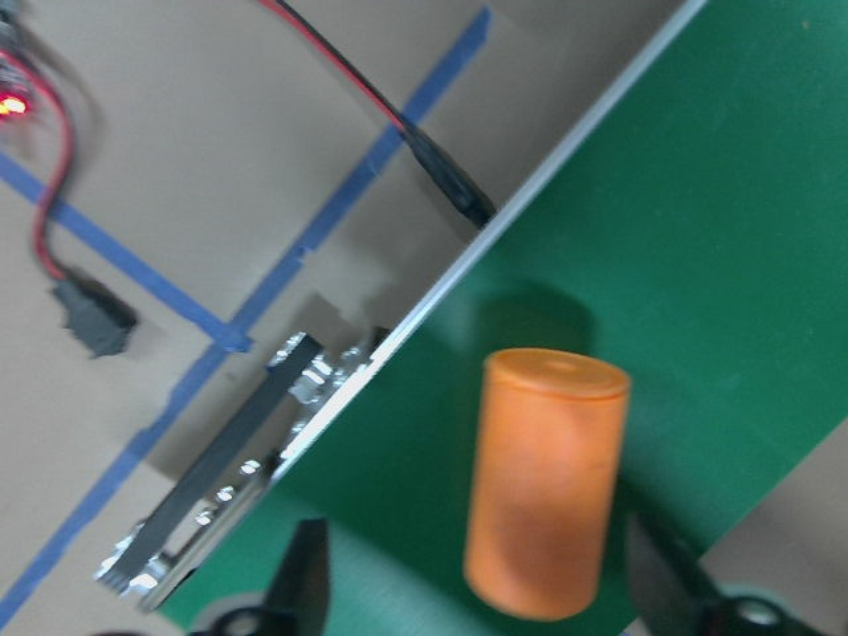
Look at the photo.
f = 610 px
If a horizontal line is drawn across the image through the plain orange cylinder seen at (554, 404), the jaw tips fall below it.
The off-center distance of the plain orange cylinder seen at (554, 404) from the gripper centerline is 2.6 centimetres to the right.
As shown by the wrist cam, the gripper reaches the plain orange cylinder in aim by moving up.
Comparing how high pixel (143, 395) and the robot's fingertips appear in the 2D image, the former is higher.
